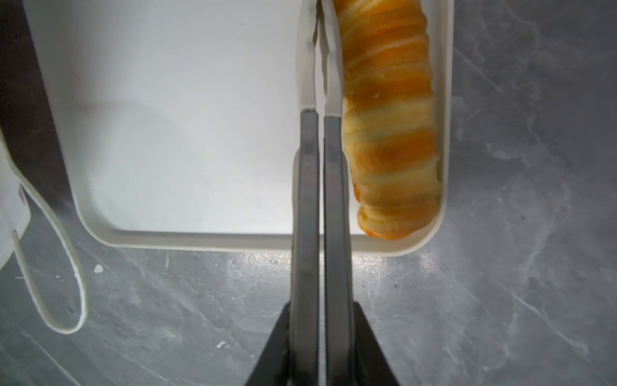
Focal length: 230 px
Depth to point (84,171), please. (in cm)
22 cm.
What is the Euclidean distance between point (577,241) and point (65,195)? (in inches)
17 in.
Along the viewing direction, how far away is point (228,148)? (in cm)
18 cm.
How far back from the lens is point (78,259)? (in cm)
25 cm.
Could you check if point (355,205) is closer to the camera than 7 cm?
No.
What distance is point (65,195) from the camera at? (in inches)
9 in.
